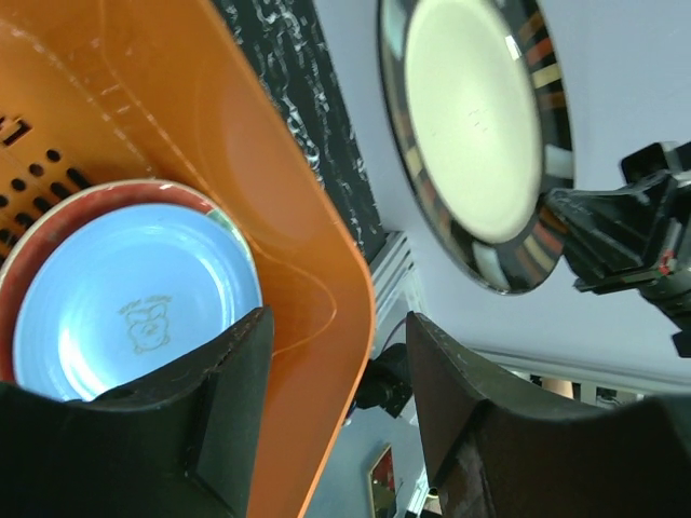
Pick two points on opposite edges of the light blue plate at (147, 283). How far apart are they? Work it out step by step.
True size ≈ 18.3 cm
Edges: (13, 350), (237, 238)
Apparent size = √((237 - 13)² + (350 - 238)²) = 250 px
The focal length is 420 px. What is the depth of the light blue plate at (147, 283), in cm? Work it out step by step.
Distance = focal length · true size / apparent size = 420 · 18.3 / 250 = 30.7 cm
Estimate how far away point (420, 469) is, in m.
0.917
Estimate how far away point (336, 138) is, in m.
0.620
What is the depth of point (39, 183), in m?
0.299
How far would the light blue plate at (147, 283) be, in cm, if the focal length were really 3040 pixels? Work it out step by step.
Distance = focal length · true size / apparent size = 3040 · 18.3 / 250 = 222.5 cm
